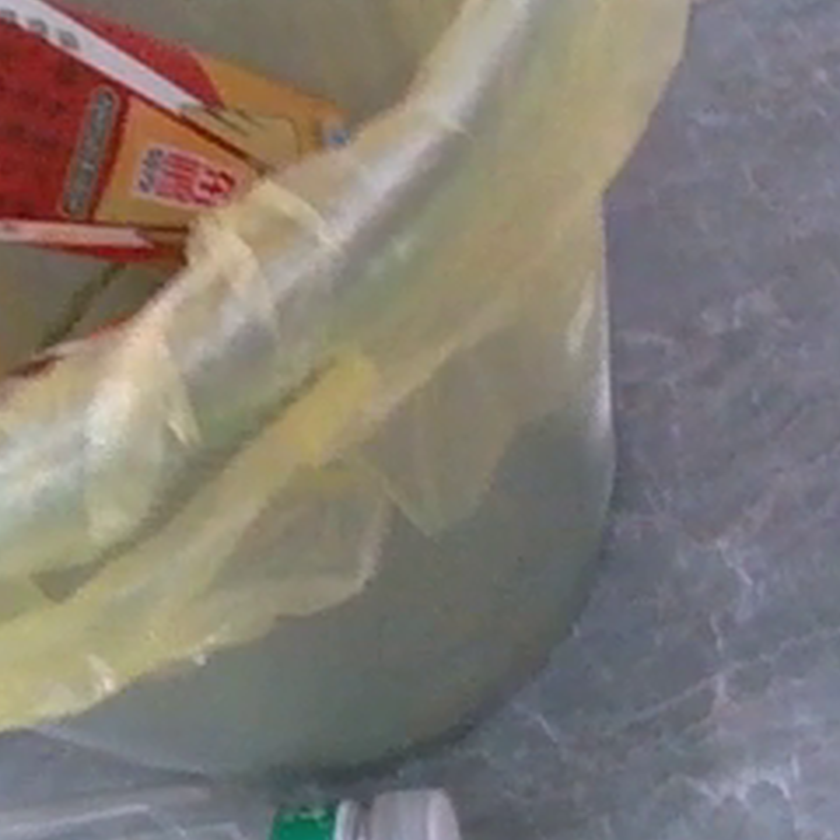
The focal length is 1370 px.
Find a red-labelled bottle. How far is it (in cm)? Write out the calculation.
Pixel: (68, 113)
Edge pixels: (52, 246), (125, 26)
Size in pixels = √((125 - 52)² + (246 - 26)²) = 232 px
Actual size ≈ 6.2 cm
Depth = focal length · actual size / size in pixels = 1370 · 6.2 / 232 = 36.6 cm
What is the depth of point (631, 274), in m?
0.476
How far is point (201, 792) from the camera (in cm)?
38.8
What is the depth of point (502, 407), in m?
0.213
